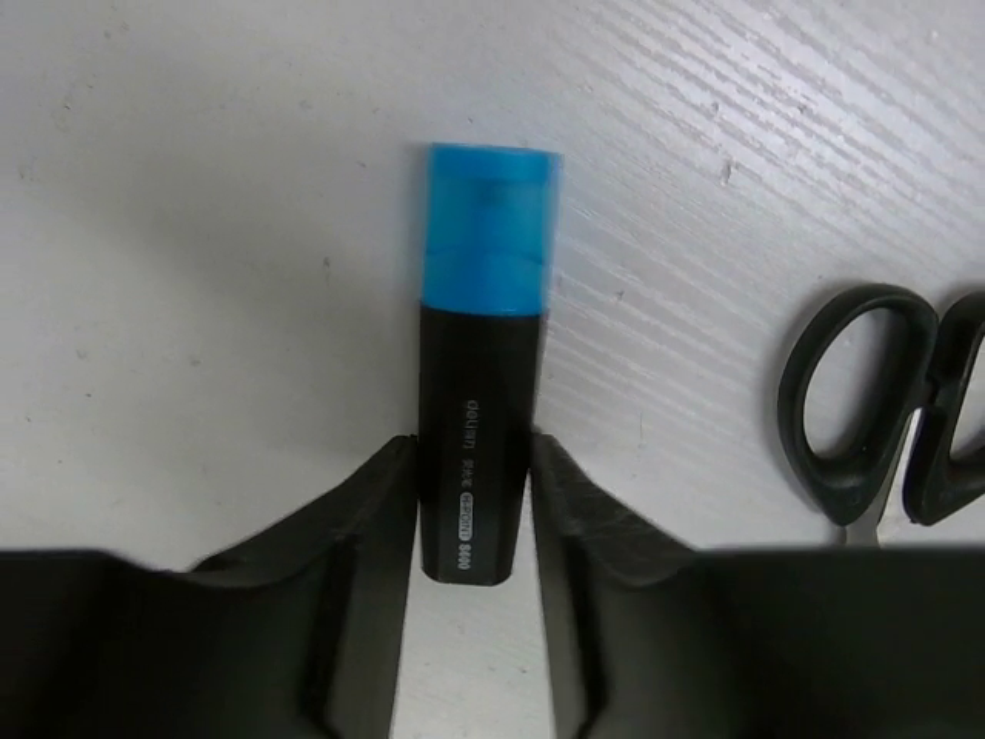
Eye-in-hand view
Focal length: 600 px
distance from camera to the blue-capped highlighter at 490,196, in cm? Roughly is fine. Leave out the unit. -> 11
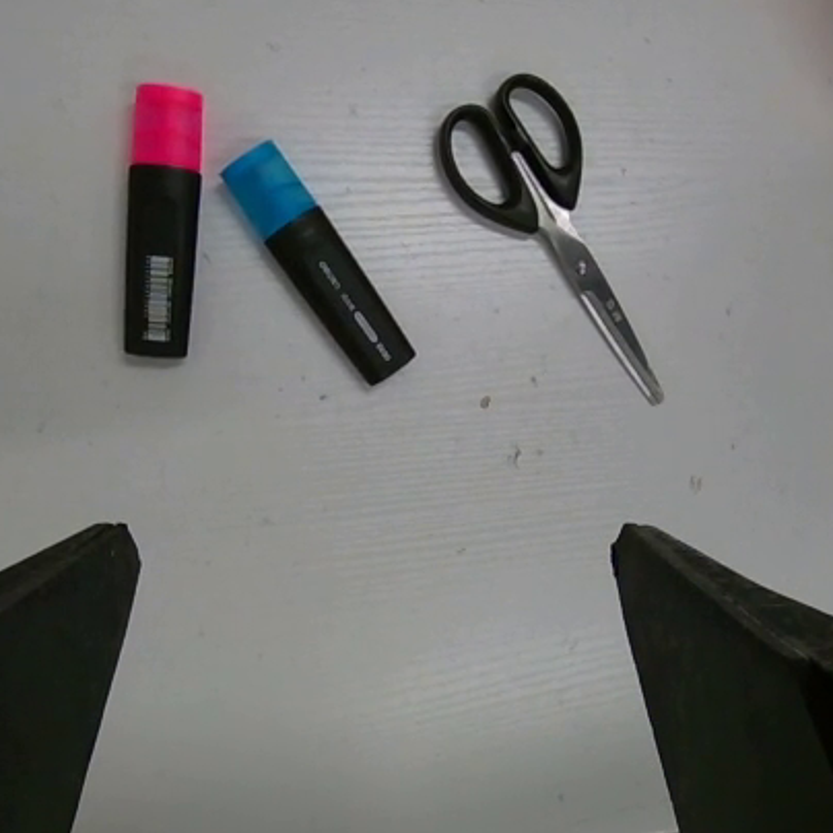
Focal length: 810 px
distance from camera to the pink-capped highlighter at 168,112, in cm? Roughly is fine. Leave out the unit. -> 31
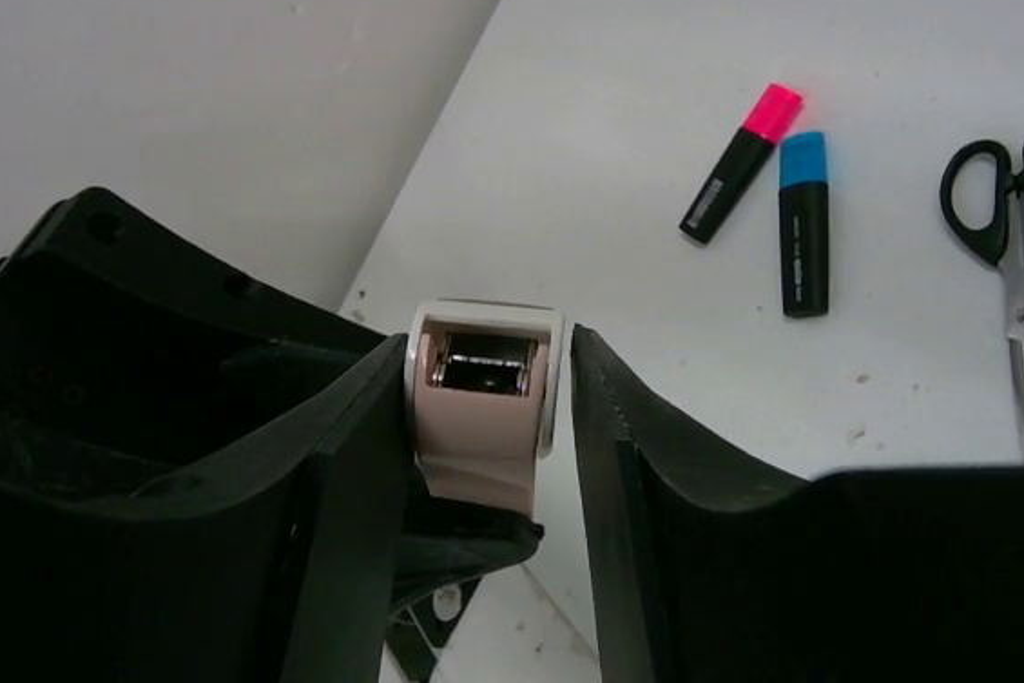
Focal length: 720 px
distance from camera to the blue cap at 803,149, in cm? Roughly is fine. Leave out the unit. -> 40
